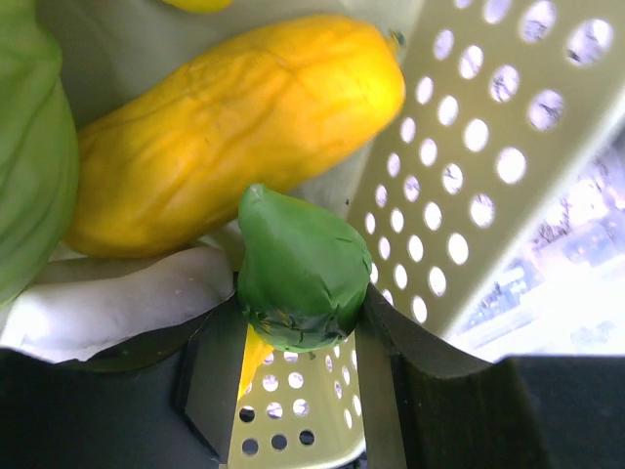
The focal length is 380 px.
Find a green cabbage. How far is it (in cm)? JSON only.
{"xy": [37, 132], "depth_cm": 6.9}
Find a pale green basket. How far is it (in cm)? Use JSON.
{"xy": [441, 225], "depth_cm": 12.4}
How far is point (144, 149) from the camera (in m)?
0.103
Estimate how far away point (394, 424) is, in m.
0.068
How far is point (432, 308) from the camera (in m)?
0.131
